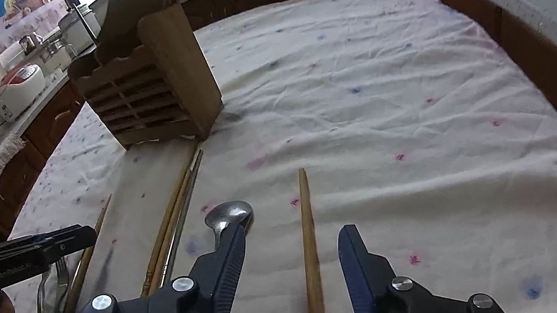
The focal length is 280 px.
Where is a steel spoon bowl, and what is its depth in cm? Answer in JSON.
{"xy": [228, 215], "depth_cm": 20.0}
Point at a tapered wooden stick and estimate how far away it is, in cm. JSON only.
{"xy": [313, 283], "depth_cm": 15.0}
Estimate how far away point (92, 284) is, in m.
0.19
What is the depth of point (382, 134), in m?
0.21
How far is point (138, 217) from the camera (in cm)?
23.2
